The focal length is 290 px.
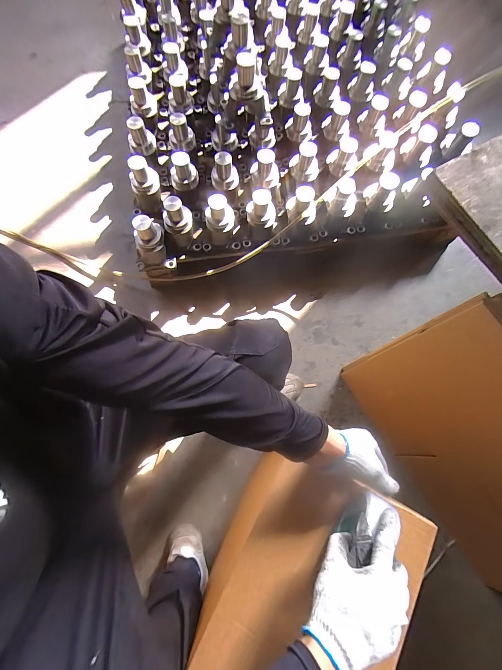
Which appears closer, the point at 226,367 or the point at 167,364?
the point at 167,364

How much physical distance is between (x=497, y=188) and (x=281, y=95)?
784 mm

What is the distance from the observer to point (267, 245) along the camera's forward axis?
84.7cm

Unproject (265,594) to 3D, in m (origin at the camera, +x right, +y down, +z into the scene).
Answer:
(0.023, 0.398, 0.450)

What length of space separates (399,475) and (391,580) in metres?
0.553

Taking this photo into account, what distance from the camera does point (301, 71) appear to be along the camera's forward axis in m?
0.982

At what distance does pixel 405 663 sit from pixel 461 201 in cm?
104.3

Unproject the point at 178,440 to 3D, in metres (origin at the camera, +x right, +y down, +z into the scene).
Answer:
(-0.207, 0.301, 0.833)

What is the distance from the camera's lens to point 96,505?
437mm

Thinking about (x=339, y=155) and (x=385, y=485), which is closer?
(x=385, y=485)

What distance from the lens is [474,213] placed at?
44.3 cm

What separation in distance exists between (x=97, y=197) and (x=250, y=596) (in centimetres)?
128.6

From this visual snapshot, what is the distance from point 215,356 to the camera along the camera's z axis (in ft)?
1.044

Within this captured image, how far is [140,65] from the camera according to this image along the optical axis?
1.135 meters

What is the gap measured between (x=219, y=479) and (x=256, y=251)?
0.658 meters

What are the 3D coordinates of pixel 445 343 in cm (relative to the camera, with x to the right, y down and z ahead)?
(37.1, 1.6, 55.9)

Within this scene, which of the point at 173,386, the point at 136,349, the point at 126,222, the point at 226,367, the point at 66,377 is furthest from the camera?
the point at 126,222

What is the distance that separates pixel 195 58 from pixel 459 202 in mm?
1323

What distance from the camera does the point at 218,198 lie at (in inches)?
30.65

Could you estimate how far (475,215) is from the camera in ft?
1.456

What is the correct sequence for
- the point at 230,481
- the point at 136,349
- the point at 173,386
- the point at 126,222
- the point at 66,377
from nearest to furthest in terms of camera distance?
the point at 66,377, the point at 136,349, the point at 173,386, the point at 230,481, the point at 126,222

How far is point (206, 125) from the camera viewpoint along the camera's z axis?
1.046 m

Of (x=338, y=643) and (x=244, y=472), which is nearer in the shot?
(x=338, y=643)
